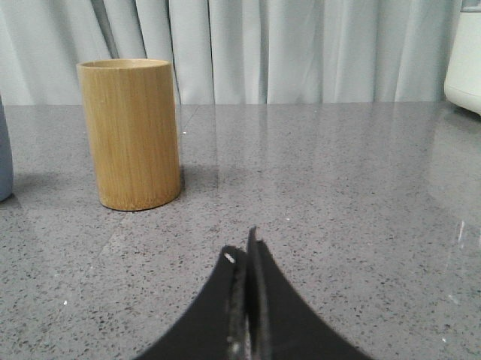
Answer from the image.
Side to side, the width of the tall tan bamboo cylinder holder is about 77mm.
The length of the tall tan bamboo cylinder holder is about 148mm.
